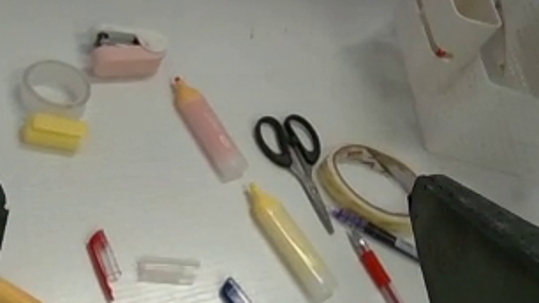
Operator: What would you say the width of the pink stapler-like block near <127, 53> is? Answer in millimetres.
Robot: Probably around 56 millimetres.
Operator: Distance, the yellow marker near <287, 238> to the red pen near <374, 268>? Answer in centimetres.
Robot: It's about 7.7 centimetres.
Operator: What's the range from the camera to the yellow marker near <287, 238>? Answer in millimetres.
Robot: Roughly 515 millimetres from the viewpoint.
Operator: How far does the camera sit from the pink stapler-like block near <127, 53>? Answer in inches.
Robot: Roughly 22.0 inches from the viewpoint.
